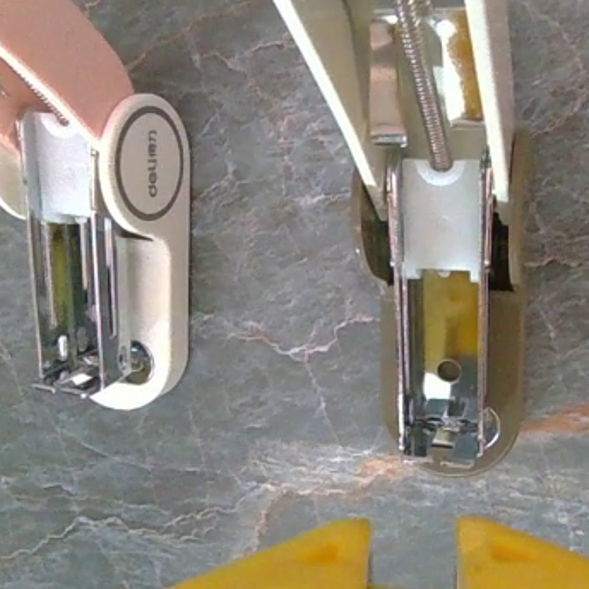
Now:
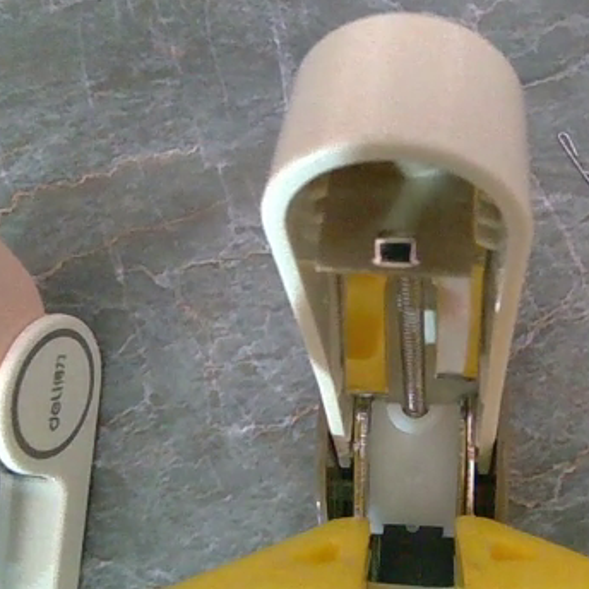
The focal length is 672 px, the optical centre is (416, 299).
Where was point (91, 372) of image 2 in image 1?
[179, 147]
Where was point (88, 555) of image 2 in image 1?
[193, 309]
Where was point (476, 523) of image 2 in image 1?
on the gripper
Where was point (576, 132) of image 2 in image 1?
out of view
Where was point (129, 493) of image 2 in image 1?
[222, 258]
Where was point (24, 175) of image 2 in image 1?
out of view
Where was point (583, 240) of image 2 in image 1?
out of view
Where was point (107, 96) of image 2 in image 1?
out of view
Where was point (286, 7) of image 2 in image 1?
out of view
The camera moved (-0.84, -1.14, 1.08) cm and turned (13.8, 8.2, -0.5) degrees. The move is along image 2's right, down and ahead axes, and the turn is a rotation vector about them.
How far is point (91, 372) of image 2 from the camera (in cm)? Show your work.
Match in image 1: (179, 147)
Lens distortion: small
Without the rotation = (179, 147) rotated by (-13.8, -8.2, 0.5) degrees = (73, 305)
Disparity in y = 305 − 372 = -67 px
Pixels from centre = 305 − 299 = 6 px
Depth = (focal length × move down − pixels from centre × move ahead) / disparity = (672 × (-1.14) − 6 × 1.08) / (-67) = (-766.08 − 6.48) / (-67) = -772.56 / (-67) = 11.5 cm
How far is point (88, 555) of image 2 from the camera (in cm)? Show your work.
Match in image 1: (193, 309)
Lens distortion: small
Without the rotation = (193, 309) rotated by (-13.8, -8.2, 0.5) degrees = (69, 478)
Disparity in y = 478 − 555 = -77 px
Pixels from centre = 478 − 299 = 179 px
Depth = (focal length × move down − pixels from centre × move ahead) / disparity = (672 × (-1.14) − 179 × 1.08) / (-77) = (-766.08 − 193.32) / (-77) = -959.4 / (-77) = 12.5 cm
